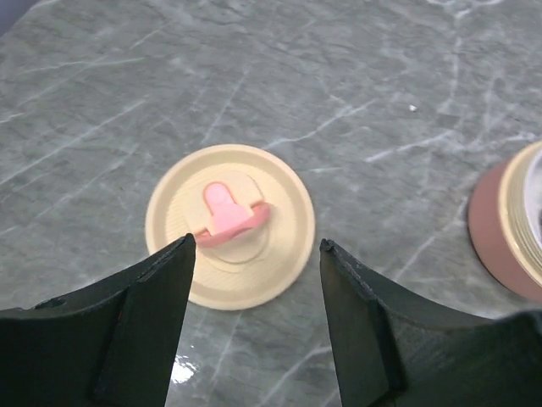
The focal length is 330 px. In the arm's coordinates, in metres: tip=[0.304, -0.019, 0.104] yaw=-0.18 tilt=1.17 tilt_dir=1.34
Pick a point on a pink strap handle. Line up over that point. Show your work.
Pink strap handle: pixel (232, 220)
Going straight down, the gripper lands at: (248, 264)
Error right in the picture ≈ -0.012 m
Error up in the picture ≈ 0.028 m
Picture right, in the arm's axes = (cos(yaw), sin(yaw)) = (cos(-0.18), sin(-0.18)) = (0.984, -0.179)
Picture up, in the arm's axes = (-sin(yaw), cos(yaw)) = (0.179, 0.984)
Move = error right × picture right + error up × picture up = -0.012 × (0.984, -0.179) + 0.028 × (0.179, 0.984) = (-0.007, 0.030) m
New position = tip + move = (0.304, -0.019) + (-0.007, 0.030) = (0.297, 0.011) m
Distance to move = √((-0.007)² + 0.030²) = 0.031 m
Lined up already (within 0.02 m)? 0.031 ≥ 0.02, so no
